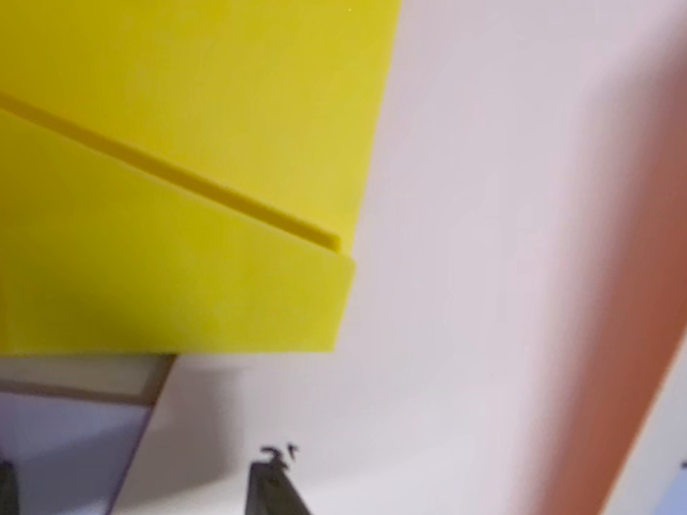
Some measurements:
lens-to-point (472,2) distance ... 4.0 inches.
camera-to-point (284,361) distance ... 4.4 inches.
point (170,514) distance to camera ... 4.5 inches.
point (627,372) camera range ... 5.9 inches.
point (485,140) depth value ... 4.4 inches.
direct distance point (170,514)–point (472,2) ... 3.5 inches.
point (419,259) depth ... 4.6 inches.
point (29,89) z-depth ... 2.8 inches.
